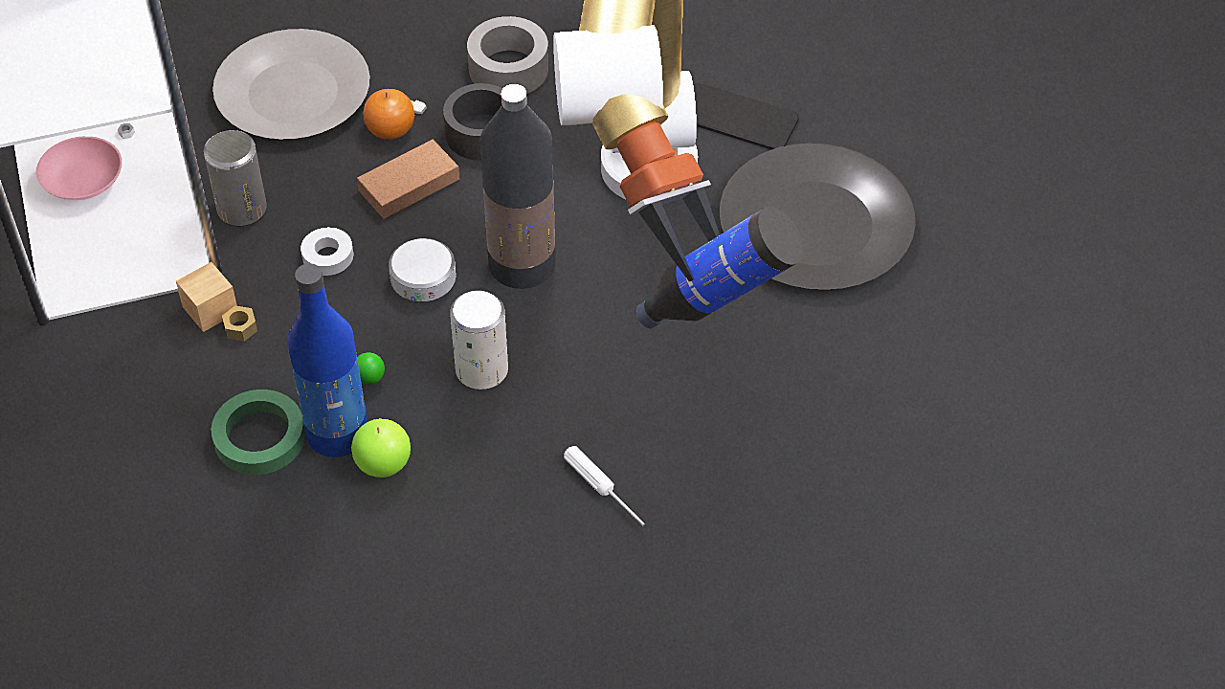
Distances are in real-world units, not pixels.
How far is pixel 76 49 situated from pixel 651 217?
30.63 inches

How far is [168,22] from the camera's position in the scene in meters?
2.877

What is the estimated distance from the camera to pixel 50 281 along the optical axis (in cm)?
256.8

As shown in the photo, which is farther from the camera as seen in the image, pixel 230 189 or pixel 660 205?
pixel 230 189

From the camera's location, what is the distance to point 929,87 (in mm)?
2801

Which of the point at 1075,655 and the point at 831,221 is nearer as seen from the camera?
the point at 1075,655

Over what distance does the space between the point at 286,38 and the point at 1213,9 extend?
1350mm

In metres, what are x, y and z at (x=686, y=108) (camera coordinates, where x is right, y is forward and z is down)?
(0.096, 2.567, -0.306)

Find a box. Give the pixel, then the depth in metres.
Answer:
[408,178], 2.653 metres

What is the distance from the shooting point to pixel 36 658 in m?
2.235

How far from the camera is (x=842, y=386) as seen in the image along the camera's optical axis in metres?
2.476

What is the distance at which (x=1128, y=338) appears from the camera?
8.283 feet

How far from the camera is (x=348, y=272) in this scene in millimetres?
2587

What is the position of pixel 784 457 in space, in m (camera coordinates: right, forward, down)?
(0.209, 2.408, 0.138)

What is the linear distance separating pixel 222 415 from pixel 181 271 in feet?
0.856

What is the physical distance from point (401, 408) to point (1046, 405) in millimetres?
800

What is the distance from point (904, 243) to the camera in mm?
2595

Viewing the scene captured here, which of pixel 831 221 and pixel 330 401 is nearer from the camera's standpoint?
pixel 330 401
